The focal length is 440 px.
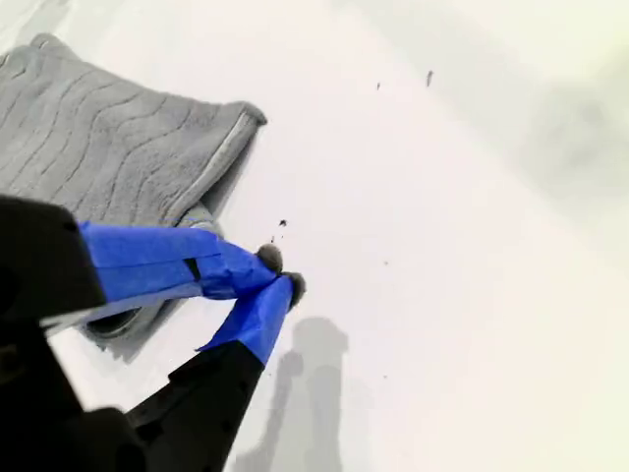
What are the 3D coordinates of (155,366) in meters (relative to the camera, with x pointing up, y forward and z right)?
(-0.058, 0.196, -0.071)

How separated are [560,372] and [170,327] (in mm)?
153

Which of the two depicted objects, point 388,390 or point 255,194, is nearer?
point 388,390

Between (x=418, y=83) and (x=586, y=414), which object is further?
(x=418, y=83)

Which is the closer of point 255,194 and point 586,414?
point 586,414

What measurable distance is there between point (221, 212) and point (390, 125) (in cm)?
8.9

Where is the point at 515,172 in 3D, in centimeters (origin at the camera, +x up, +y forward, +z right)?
(2.2, 15.9, 7.1)

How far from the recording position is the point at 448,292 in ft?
0.506

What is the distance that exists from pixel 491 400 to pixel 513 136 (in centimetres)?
9.3

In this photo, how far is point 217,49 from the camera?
0.816 ft

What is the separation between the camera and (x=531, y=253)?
147 millimetres

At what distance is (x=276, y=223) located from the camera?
19.8 cm

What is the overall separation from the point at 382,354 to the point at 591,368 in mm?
63

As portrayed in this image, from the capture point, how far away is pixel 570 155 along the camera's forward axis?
6.02 inches

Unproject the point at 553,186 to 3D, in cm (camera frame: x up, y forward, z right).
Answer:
(1.7, 15.2, 8.0)

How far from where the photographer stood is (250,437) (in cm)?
16.6

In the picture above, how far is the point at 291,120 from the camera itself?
21.6cm

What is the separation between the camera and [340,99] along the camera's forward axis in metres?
0.208

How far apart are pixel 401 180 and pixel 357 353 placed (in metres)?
0.070

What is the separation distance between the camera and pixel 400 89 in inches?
7.69
